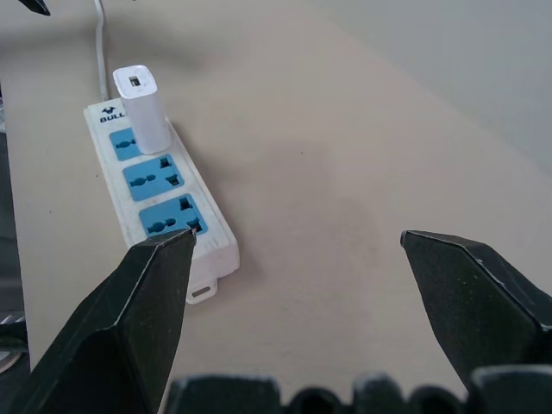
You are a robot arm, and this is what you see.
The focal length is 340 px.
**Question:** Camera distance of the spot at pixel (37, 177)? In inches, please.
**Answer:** Around 10.0 in.

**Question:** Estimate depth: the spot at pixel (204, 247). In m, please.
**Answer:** Around 0.185 m.

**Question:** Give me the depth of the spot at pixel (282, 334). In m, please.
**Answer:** Around 0.187 m.

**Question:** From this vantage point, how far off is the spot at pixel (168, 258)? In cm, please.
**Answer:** Around 8.1 cm.

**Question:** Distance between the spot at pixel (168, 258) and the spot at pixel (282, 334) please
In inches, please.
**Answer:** Around 4.9 in.

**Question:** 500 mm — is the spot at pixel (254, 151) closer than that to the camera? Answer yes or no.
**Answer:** Yes.

